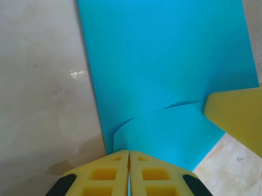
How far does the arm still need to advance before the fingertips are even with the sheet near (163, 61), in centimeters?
2.7cm
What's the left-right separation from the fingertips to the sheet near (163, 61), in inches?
Right: 0.8in
